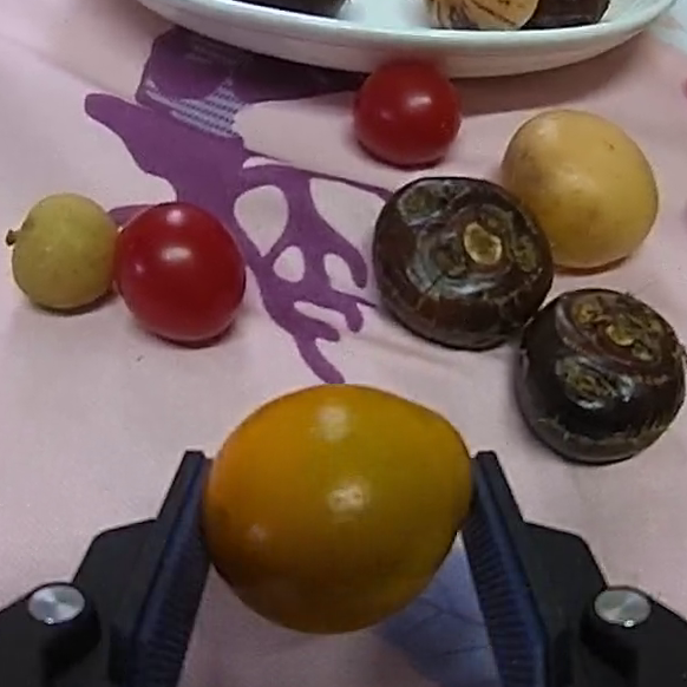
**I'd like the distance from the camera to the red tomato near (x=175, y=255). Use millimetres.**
That's 155 millimetres.

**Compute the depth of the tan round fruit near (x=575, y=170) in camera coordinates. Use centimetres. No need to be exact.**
That's 18 centimetres.

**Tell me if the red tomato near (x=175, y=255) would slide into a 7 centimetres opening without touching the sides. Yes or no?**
Yes

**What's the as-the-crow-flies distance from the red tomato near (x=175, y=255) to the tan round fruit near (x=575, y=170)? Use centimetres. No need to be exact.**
Around 10 centimetres.

